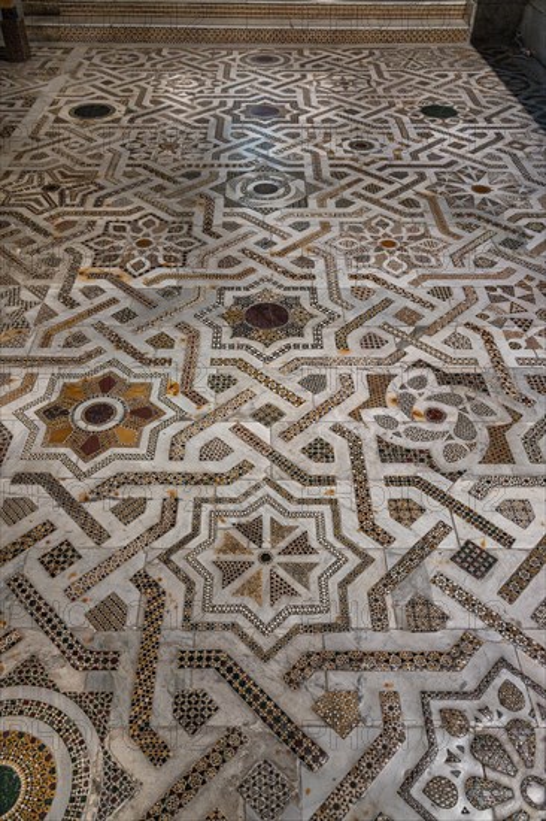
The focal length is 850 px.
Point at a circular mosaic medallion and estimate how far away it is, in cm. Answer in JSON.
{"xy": [99, 414], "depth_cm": 338.3}
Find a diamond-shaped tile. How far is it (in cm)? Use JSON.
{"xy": [339, 711], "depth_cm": 257.4}
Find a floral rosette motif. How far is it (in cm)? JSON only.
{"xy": [437, 418], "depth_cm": 337.3}
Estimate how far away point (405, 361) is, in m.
3.622
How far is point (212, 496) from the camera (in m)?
3.099
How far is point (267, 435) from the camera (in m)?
3.298
